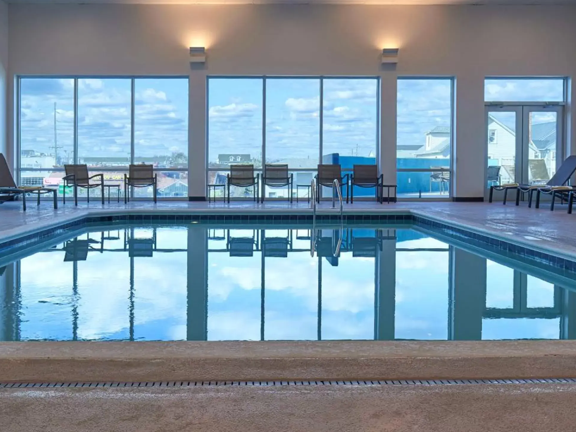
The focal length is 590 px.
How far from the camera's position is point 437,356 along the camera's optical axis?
2.13 m

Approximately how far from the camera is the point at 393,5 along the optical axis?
10725mm

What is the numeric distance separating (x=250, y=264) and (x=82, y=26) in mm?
7657

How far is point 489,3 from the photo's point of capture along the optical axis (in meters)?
10.8

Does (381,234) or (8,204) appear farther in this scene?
(8,204)

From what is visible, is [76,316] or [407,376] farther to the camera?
[76,316]

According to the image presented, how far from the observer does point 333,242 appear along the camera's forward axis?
631 cm

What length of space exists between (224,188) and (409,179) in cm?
357

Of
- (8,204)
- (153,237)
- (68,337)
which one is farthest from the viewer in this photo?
(8,204)

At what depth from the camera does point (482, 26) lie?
10893 millimetres

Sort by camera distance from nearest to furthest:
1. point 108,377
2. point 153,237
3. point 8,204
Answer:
point 108,377, point 153,237, point 8,204

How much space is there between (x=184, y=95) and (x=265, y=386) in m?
9.66

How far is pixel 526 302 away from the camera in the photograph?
12.4 feet

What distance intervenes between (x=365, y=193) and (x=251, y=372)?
377 inches

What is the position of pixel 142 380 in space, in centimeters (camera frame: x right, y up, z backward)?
(-50, -56, -202)

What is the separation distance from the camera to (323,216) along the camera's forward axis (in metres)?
8.45

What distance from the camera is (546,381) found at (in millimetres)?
2058

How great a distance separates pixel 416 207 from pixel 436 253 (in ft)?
12.8

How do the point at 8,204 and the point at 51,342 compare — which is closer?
the point at 51,342

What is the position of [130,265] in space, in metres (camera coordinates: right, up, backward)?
(-1.29, -0.40, -4.82)

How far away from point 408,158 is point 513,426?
9.88 m

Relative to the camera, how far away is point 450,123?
445 inches

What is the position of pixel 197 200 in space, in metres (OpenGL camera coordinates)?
(-1.72, 0.30, -11.09)
